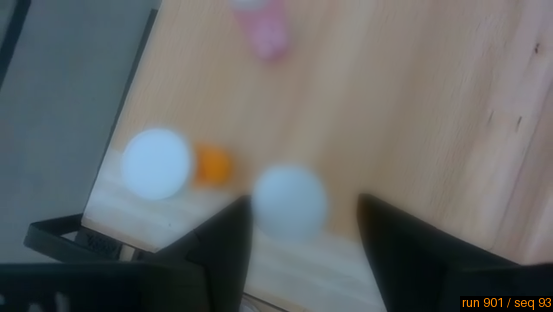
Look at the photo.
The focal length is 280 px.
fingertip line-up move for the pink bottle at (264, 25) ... 1.7 cm left, then 6.9 cm up.
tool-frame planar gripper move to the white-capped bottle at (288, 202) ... 0.7 cm left, then 1.0 cm up.
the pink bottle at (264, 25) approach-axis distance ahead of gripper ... 4.6 cm.
